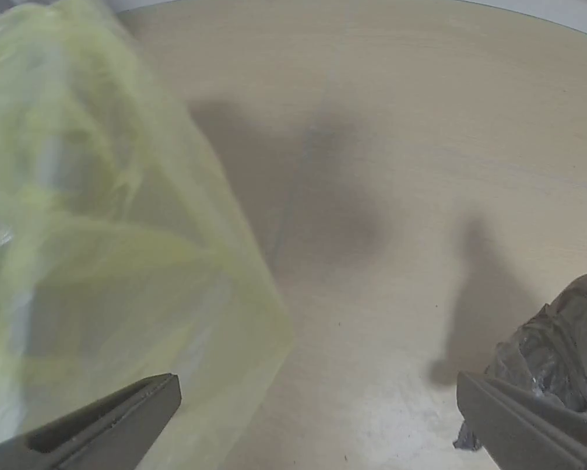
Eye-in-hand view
The surface at 80,438 lies at roughly 5.0 cm from the camera.
As for the surface at 153,39 and the surface at 517,275, the farther away is the surface at 153,39.
The estimated depth of the surface at 285,203 from the camera is 31.4 cm.
